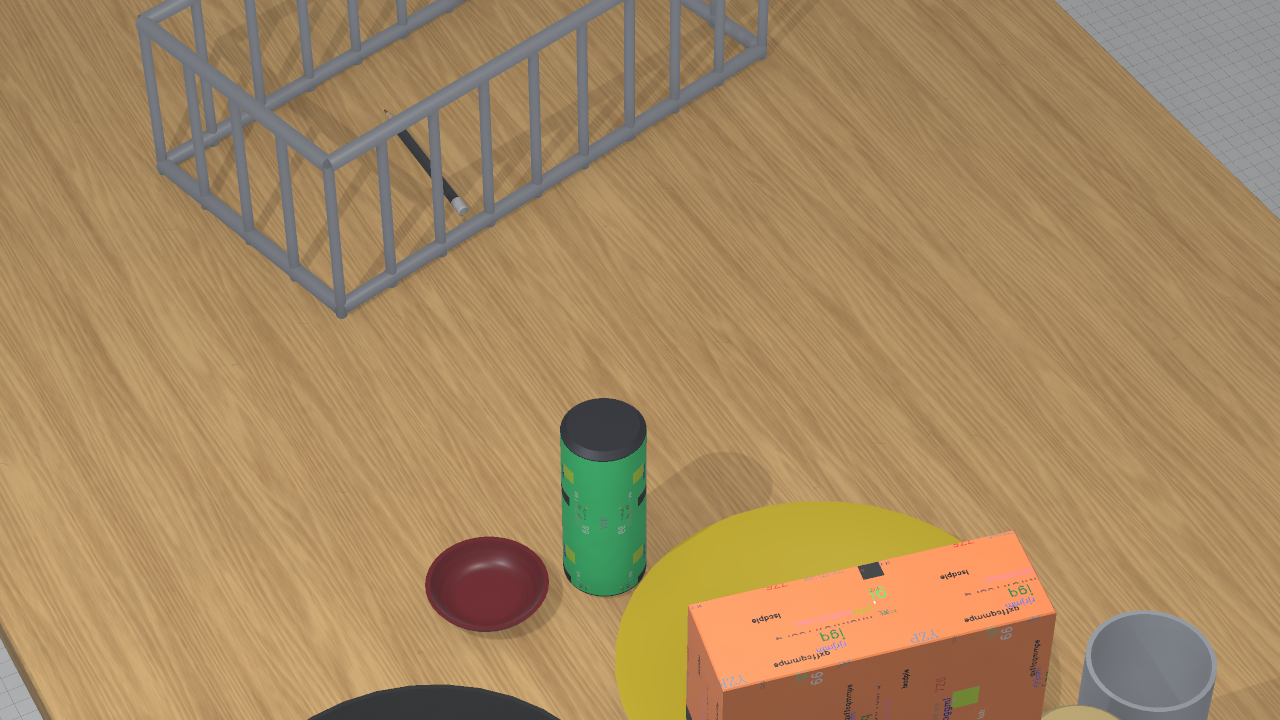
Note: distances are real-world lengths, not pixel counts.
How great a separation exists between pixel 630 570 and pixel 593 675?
0.242 feet

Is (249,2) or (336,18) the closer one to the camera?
(249,2)

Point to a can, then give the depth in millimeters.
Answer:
[604, 496], 1904 millimeters

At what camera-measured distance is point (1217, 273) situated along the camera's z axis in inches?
86.07

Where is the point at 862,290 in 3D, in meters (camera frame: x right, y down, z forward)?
(0.155, -0.049, 2.174)

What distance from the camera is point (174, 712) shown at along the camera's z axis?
1.91 metres

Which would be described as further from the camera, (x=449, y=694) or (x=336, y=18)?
(x=336, y=18)

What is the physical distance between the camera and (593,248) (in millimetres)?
2204

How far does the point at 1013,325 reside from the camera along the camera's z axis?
7.051ft

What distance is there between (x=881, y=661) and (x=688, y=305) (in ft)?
2.03

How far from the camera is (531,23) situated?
7.810 ft

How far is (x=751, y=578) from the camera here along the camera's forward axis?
6.488 feet

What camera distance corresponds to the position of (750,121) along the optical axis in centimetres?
230.0

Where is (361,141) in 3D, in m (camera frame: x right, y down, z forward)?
(-0.185, -0.145, 2.066)

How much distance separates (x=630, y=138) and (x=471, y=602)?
45.7 centimetres

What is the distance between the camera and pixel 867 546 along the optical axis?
1.99m

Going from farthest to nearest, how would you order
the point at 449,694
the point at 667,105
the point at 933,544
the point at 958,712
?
the point at 667,105 → the point at 933,544 → the point at 449,694 → the point at 958,712

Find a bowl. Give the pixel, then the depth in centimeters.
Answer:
(487,584), 197.8 centimeters

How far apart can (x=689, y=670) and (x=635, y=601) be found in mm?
324
